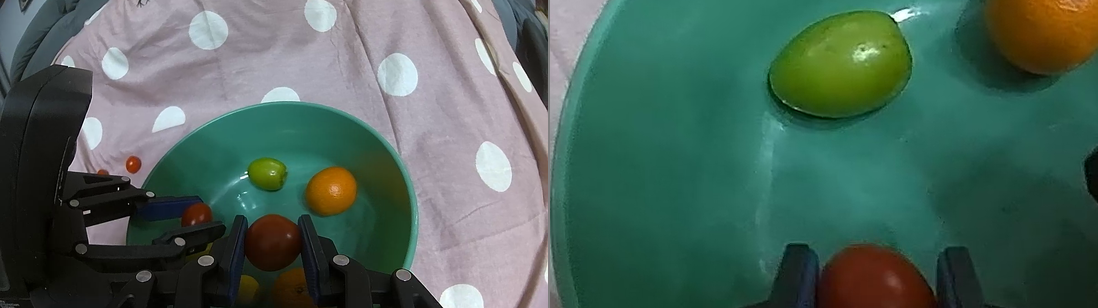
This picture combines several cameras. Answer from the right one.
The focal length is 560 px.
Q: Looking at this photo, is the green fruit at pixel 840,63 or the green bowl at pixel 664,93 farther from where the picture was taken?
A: My answer is the green fruit.
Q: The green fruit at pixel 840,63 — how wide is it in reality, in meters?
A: I'd say 0.033 m.
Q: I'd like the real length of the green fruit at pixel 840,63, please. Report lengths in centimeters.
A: My estimate is 4.6 cm.
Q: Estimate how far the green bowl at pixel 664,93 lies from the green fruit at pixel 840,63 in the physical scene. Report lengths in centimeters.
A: Approximately 5.5 cm.
